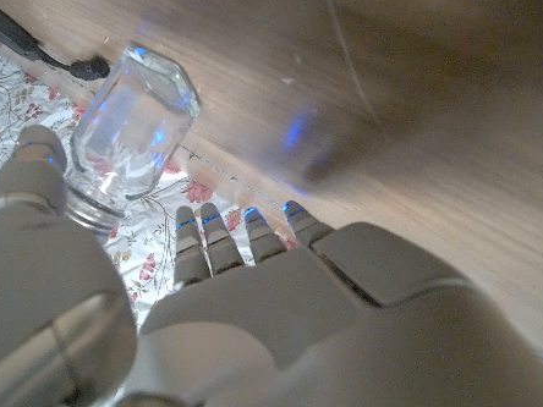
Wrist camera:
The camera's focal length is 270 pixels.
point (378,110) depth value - 9.0 cm
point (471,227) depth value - 12.6 cm
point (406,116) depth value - 8.6 cm
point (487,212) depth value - 11.0 cm
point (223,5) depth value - 8.1 cm
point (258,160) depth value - 20.2 cm
